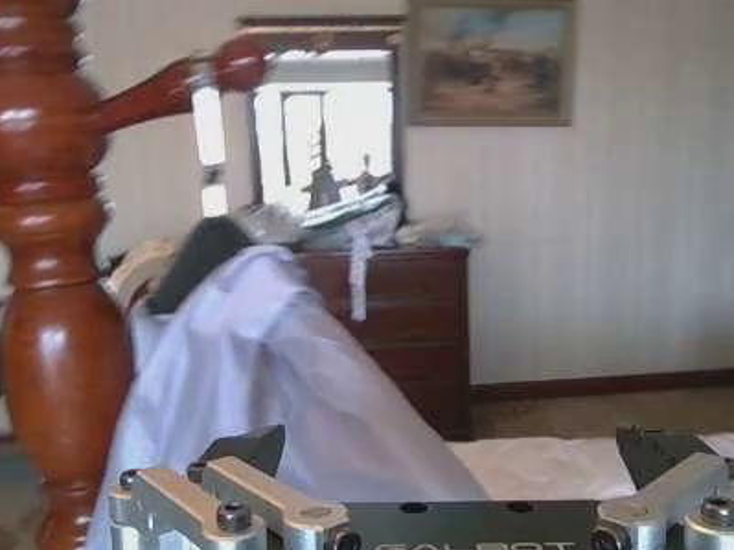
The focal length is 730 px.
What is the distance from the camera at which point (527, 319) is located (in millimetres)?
3692

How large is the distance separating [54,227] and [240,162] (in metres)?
3.059

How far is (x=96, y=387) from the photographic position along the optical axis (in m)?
0.459

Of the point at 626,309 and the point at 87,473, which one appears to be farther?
the point at 626,309

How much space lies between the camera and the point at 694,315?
12.256 feet

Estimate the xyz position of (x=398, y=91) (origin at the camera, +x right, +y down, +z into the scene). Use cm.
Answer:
(15.1, -86.7, 341.2)

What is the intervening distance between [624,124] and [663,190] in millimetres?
399

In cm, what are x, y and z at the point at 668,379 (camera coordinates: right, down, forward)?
(161.4, 56.2, 377.6)

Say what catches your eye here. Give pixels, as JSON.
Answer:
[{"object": "clothes", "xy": [273, 394]}]

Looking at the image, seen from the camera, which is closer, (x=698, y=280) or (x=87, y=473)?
(x=87, y=473)

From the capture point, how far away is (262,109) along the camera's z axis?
339.0cm

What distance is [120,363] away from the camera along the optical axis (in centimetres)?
47.0

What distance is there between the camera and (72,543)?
0.471 m

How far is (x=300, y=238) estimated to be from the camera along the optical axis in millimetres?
3138

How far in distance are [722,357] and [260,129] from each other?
2.682 m

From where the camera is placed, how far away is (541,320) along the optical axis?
12.127ft

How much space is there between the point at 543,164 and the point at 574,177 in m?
0.176

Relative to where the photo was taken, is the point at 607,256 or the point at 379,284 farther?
the point at 607,256
